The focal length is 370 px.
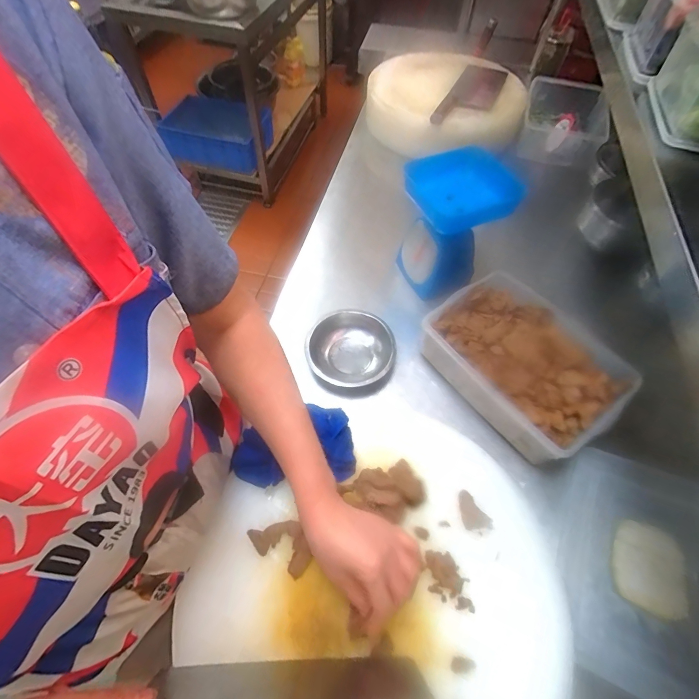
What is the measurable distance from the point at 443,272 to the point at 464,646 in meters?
0.51

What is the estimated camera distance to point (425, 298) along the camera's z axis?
697 millimetres

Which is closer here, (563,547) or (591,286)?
(563,547)

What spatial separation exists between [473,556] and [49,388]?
0.42 metres

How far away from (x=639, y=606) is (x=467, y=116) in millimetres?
920

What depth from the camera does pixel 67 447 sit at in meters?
0.19

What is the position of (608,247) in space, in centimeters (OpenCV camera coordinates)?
(52.8, -20.8, 75.5)

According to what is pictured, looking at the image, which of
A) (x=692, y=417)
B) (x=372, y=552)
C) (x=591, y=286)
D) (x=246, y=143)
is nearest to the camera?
(x=372, y=552)

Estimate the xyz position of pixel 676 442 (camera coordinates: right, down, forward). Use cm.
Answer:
(51.8, 14.7, 58.6)

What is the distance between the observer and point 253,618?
0.38 metres

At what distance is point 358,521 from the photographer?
0.36 m

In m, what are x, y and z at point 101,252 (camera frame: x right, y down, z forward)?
(-0.131, -0.052, 0.197)

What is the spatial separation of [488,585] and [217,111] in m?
2.04

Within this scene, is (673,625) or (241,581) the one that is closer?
(241,581)

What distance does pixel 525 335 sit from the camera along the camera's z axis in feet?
1.92

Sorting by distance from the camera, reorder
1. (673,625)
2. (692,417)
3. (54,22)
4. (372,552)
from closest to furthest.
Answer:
(54,22) < (372,552) < (673,625) < (692,417)

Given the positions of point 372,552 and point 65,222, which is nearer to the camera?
point 65,222

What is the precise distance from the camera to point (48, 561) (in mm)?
205

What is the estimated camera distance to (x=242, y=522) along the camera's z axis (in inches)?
16.58

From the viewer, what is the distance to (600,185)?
82.2 centimetres

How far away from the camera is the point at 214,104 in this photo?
5.636ft

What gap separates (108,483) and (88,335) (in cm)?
9.5

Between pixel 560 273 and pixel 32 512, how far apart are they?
958 mm
